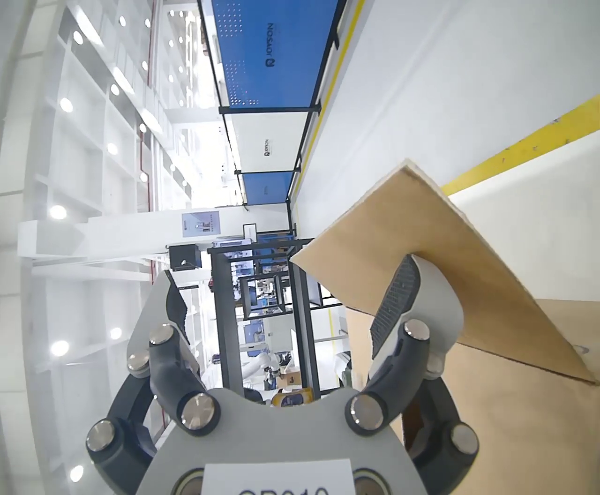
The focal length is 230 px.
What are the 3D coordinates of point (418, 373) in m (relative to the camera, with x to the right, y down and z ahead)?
(0.036, 0.037, 0.066)

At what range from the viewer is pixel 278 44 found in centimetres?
188.1

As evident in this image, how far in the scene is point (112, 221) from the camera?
3552 millimetres

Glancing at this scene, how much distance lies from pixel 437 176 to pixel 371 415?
135.1cm

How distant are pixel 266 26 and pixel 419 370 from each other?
2.516 meters

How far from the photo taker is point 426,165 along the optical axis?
1.198 metres

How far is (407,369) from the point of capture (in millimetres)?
66

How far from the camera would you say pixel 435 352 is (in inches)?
2.98

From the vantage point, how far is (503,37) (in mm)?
692

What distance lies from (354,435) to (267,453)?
0.86 inches

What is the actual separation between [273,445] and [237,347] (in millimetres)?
1085

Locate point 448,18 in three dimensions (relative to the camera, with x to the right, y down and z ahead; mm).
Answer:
(683, -1048, 896)

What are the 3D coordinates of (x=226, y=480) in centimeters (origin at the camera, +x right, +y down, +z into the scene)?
(-1.6, 5.3, 5.0)

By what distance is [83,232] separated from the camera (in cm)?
345.5

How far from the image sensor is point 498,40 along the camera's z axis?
710 millimetres

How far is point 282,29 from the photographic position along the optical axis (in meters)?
1.762

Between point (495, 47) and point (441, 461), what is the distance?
49.64 inches
